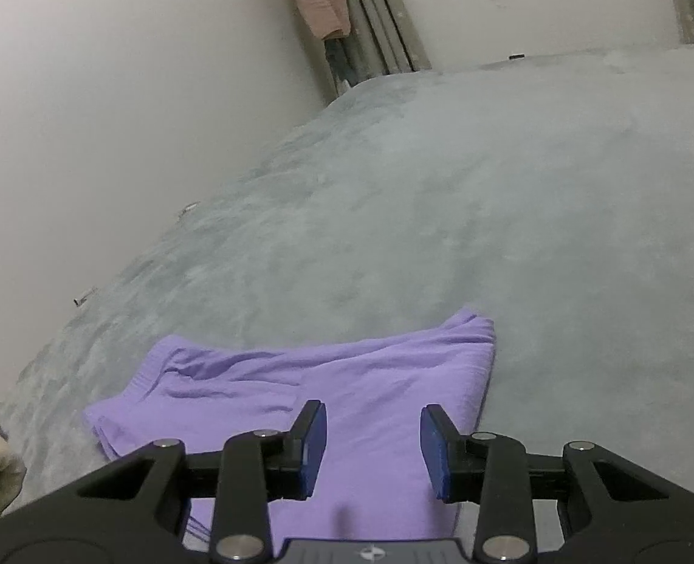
1. Please report how much more distance separates the camera from the point at x=456, y=25 than from the point at x=243, y=426. A rough figure will do.
Around 1797 millimetres.
2. Is the point at x=595, y=143 nearer to the point the photo was taken from than the point at x=17, y=333?
Yes.
3. How far does the camera sit from the point at x=479, y=76? A rough figure will do.
Around 1073 millimetres.
4. please estimate depth for the point at x=192, y=48
A rough figure will do.
Around 1619 millimetres.
5. How far apart, point to point, are the point at x=85, y=362 and the point at x=17, y=333? A rough figure will do.
Around 860 millimetres.
